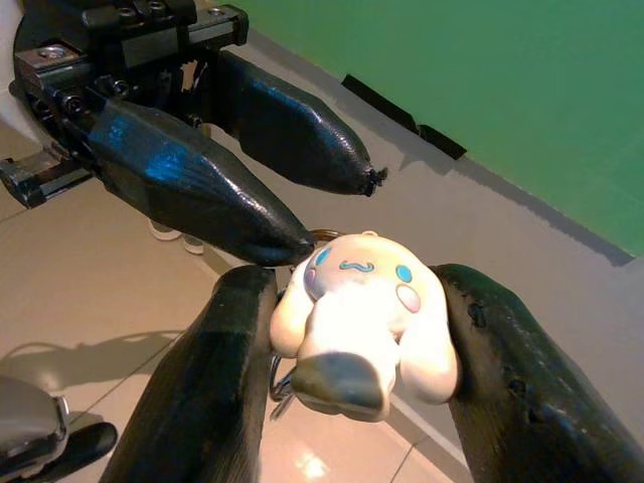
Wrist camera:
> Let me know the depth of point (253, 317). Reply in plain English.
77 mm, roughly.
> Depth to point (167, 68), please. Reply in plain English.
Maybe 125 mm.
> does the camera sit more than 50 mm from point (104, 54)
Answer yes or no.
yes
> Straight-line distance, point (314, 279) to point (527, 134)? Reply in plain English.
Roughly 364 mm in a straight line.
